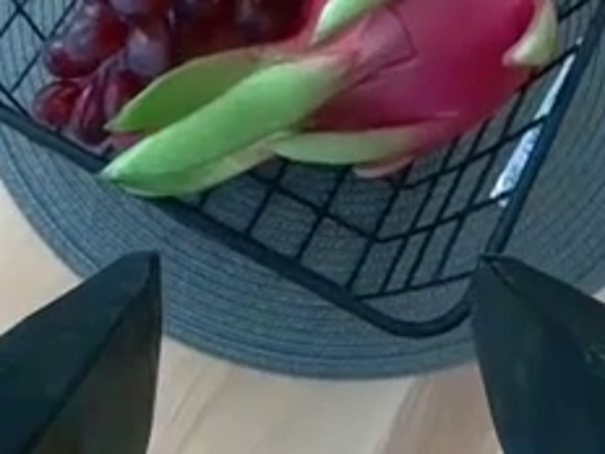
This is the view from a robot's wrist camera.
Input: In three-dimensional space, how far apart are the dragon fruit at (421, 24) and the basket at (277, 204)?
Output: About 142 millimeters
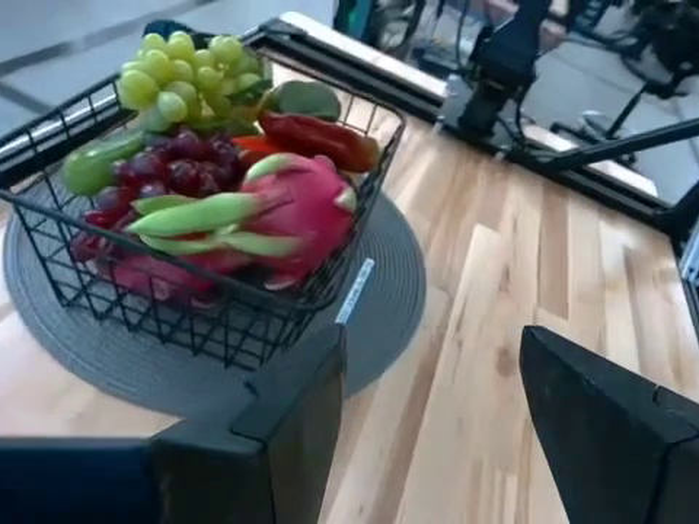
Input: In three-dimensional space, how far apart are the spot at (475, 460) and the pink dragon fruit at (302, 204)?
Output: About 239 millimeters
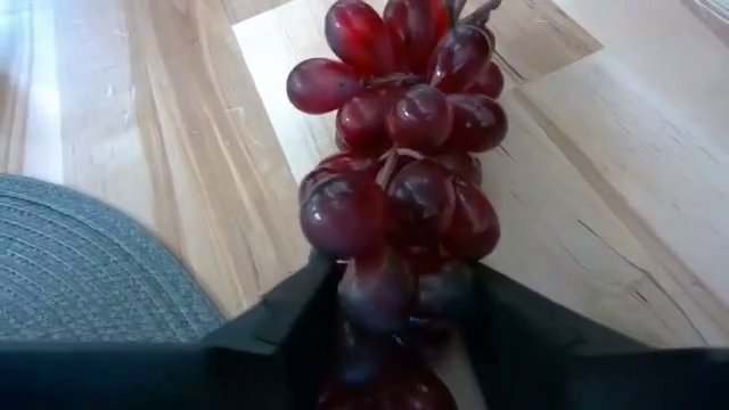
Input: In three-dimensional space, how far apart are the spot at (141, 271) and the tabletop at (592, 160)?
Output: About 152 millimeters
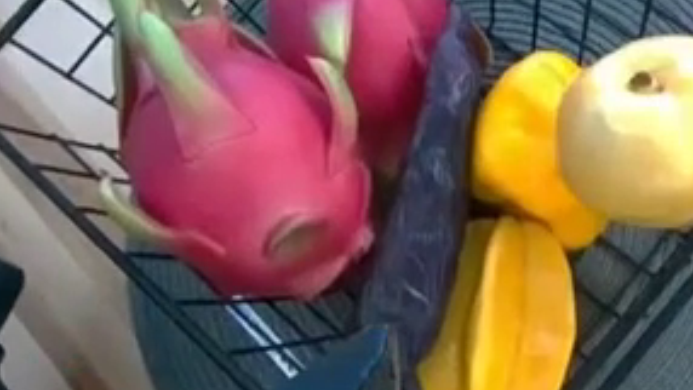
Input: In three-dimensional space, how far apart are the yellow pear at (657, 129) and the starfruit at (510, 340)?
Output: About 113 millimeters
